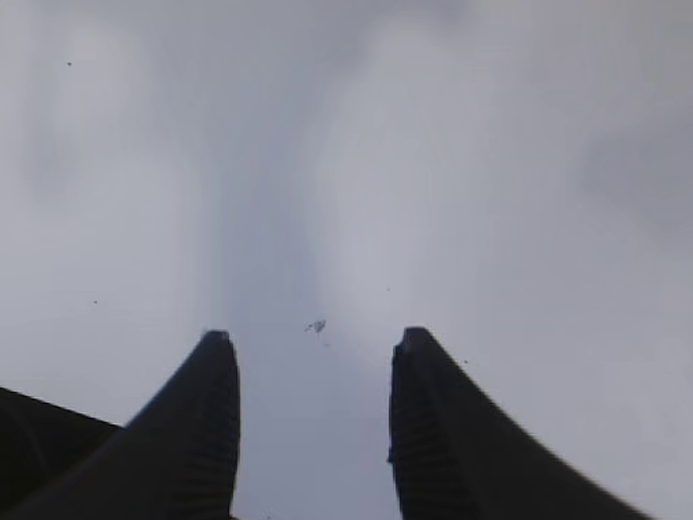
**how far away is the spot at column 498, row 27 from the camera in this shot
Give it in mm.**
Estimated at 261 millimeters.

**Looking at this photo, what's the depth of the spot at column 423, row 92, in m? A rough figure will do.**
Estimated at 0.27 meters.

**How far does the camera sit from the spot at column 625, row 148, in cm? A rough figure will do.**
28 centimeters from the camera.

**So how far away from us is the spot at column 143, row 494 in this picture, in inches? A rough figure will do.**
About 3 inches.

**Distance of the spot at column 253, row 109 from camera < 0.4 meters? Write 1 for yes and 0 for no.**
1

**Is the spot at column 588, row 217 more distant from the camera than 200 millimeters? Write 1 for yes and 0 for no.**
1

